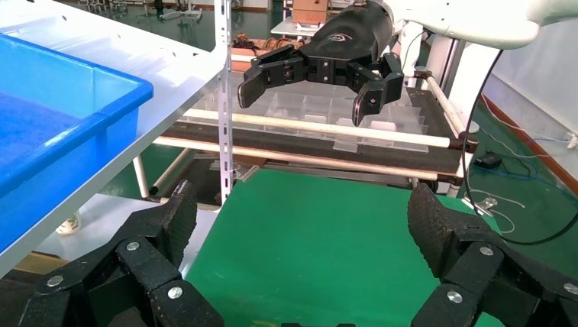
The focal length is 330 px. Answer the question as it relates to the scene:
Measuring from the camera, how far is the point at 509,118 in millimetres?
3257

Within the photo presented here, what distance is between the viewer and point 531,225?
2.109 m

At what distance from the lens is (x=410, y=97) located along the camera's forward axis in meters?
1.331

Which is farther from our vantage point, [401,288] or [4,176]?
[401,288]

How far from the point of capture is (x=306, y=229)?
0.683m

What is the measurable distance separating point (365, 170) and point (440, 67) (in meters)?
1.170

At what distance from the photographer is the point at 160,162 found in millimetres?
2203

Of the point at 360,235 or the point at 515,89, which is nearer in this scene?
the point at 360,235

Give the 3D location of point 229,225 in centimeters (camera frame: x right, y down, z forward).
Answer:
(-12.2, 12.8, 67.8)

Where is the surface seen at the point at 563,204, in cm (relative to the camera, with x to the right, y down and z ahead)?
(191.8, 28.6, 230.1)

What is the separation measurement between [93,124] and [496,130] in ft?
11.872

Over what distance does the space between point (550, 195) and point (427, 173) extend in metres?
2.017

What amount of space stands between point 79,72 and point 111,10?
575.6 cm

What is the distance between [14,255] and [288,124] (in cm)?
82.3

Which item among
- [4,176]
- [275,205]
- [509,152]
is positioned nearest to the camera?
[4,176]

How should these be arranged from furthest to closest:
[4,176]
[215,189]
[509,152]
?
[509,152]
[215,189]
[4,176]

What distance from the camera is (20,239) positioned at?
24.7 centimetres

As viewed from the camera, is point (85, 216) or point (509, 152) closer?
point (85, 216)

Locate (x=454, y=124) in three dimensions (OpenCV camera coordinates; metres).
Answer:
(0.553, -0.128, 1.112)

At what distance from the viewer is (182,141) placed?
109.5 centimetres

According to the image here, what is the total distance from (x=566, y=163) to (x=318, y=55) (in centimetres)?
300.9

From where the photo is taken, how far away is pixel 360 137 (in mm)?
1075

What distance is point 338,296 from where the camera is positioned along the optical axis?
554mm
